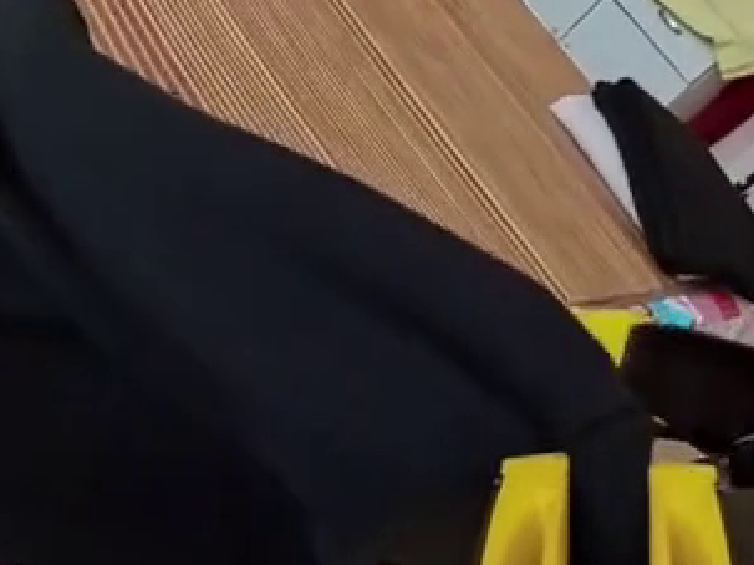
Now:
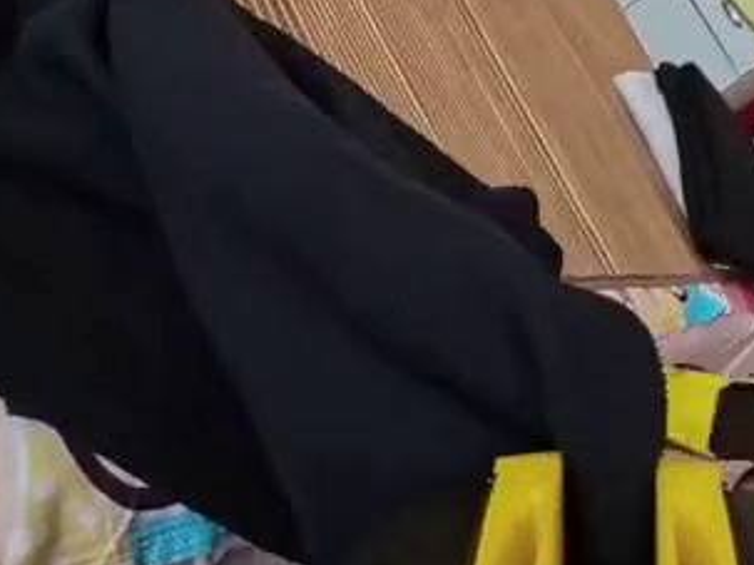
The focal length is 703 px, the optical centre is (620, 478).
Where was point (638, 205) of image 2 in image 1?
[588, 228]
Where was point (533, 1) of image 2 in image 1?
[455, 42]
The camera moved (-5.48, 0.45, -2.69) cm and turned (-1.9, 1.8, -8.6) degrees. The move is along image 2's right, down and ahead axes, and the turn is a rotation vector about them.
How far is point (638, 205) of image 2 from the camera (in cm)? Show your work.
Match in image 1: (588, 228)
Lens distortion: too large to triangulate
Estimated depth ≈ 114.5 cm
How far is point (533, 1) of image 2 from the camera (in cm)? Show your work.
Match in image 1: (455, 42)
Lens distortion: too large to triangulate
Estimated depth ≈ 115.0 cm
